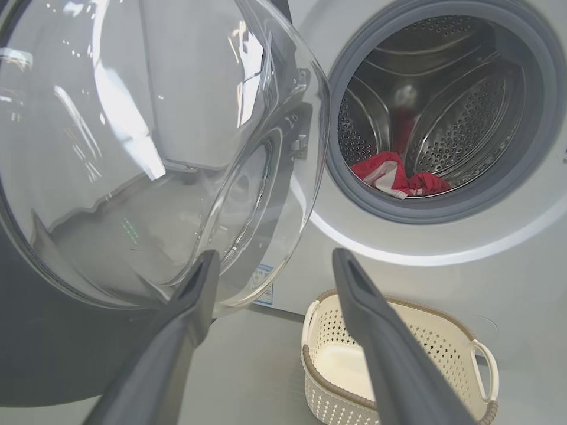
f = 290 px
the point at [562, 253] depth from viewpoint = 0.42 m.
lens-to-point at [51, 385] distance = 0.16 m.
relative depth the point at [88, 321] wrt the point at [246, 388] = -0.31 m.
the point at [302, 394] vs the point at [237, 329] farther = The point at [237, 329].
